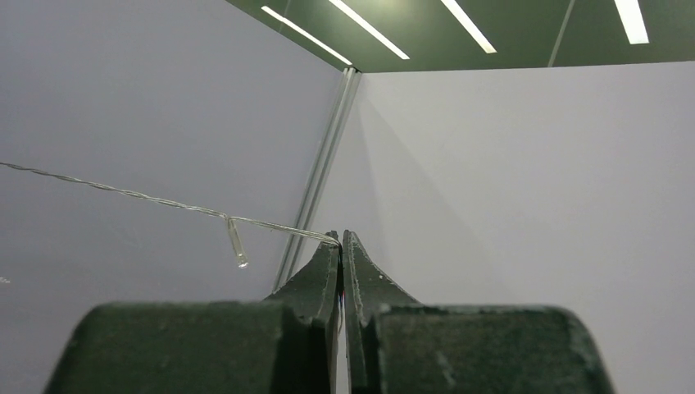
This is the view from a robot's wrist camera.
Q1. I'd like to know which is nearer the camera: point (113,38) or point (633,188).
A1. point (633,188)

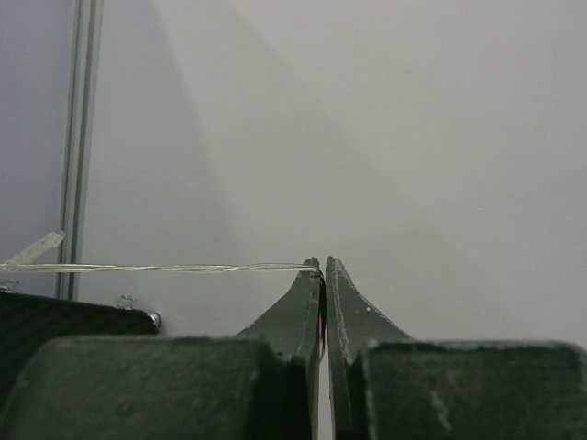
Q2. I'd like to know which is nearer the camera: point (65,324) or point (561,83).
A2. point (561,83)

